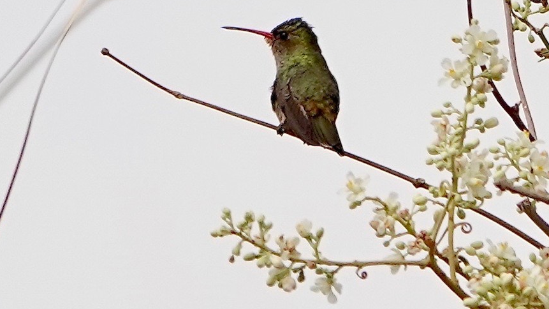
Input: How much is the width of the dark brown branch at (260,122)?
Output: 3 mm.
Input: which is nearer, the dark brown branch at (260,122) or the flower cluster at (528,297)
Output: The flower cluster.
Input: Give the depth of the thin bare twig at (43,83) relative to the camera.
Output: 568 mm.
